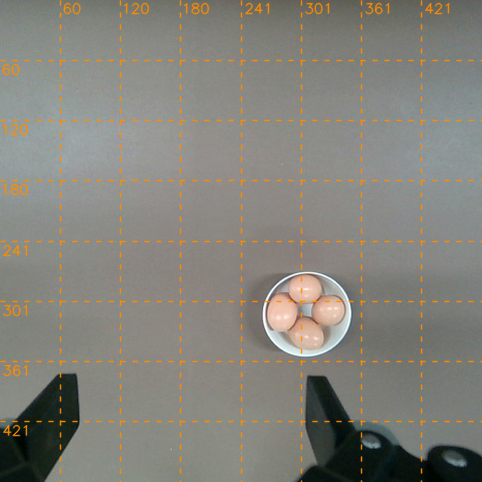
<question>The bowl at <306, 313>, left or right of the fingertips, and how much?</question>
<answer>Right 5.3 inches</answer>
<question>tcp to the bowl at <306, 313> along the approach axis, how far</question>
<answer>Roughly 14.8 inches</answer>
